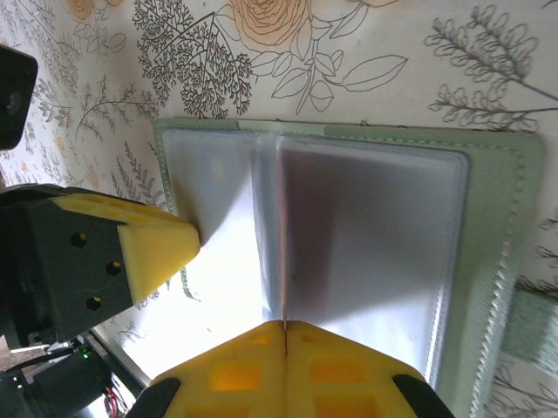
estimated depth of the point at (89, 132): 24.2 cm
closer: the point at (119, 63) or the point at (411, 148): the point at (411, 148)
how much farther the point at (153, 250) is than the point at (272, 374): 8.3 cm
